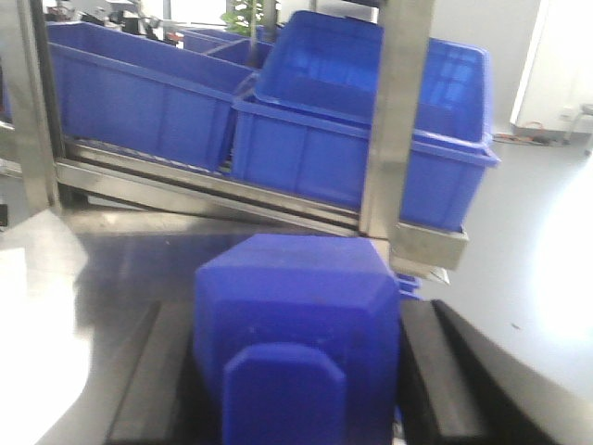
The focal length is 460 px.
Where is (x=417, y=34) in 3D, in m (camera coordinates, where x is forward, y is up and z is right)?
(0.631, 0.237, 0.167)

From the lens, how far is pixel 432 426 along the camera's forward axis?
0.235 feet

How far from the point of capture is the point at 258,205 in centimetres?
81.6

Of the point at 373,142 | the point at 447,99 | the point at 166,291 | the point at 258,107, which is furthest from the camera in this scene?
the point at 447,99

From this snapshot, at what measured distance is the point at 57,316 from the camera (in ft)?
1.73

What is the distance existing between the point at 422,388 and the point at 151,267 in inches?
23.69

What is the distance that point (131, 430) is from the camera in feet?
0.22

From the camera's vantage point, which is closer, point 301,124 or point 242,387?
point 242,387

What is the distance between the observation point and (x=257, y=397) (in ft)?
0.24

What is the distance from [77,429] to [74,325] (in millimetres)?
506

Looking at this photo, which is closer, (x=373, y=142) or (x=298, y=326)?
(x=298, y=326)

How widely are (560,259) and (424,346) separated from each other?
7.640 ft

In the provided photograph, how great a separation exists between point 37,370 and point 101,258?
221 millimetres

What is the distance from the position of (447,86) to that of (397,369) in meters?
0.99

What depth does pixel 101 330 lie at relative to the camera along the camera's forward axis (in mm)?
509

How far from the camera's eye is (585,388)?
1374 mm

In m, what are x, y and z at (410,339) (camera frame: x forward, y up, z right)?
(0.091, -0.027, 0.023)

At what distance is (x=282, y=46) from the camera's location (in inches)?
34.63

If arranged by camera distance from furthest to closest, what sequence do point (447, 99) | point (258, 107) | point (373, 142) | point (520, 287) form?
point (520, 287) > point (447, 99) > point (258, 107) > point (373, 142)

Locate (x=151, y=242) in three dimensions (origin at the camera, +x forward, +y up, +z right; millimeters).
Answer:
(704, -55, -223)

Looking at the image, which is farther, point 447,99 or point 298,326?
point 447,99

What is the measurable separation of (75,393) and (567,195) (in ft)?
10.05

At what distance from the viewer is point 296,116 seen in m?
0.77
